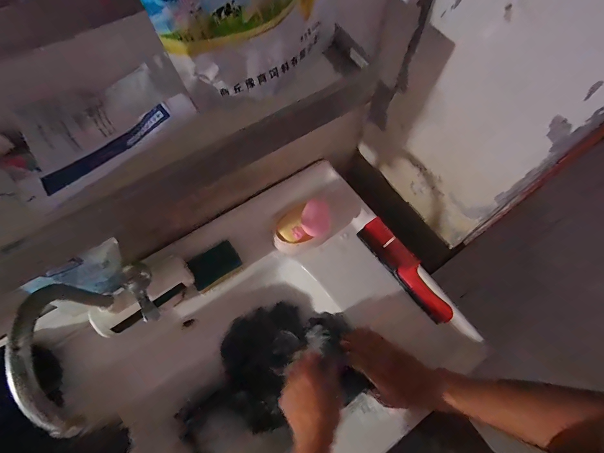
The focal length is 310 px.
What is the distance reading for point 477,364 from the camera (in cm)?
48.5

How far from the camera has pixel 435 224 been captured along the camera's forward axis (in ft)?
1.927

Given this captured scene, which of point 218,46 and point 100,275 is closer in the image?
point 218,46

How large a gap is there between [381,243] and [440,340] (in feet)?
0.624

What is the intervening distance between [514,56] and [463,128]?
11.6cm

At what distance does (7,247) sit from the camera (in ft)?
0.782

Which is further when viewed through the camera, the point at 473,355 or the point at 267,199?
the point at 267,199

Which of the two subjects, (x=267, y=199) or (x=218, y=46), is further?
(x=267, y=199)

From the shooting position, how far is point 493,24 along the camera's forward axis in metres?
0.319

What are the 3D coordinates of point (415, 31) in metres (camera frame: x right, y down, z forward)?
(0.149, -0.257, 0.402)

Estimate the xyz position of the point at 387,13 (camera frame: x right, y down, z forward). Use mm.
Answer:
(118, -294, 422)

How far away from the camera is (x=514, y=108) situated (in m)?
0.363

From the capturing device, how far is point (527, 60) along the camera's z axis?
12.74 inches

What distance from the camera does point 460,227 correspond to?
528mm

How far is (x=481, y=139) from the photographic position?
422mm

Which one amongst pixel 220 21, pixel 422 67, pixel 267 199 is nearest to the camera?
pixel 220 21

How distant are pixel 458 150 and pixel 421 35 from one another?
0.552ft

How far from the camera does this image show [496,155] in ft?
1.374

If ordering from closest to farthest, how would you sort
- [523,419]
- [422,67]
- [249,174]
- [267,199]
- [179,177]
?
[523,419] < [422,67] < [179,177] < [249,174] < [267,199]

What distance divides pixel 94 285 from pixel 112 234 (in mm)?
79

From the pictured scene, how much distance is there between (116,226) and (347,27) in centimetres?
45.8

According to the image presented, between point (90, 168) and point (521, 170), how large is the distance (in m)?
0.495

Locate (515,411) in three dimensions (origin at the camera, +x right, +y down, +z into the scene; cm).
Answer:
(25.7, 22.3, 36.8)
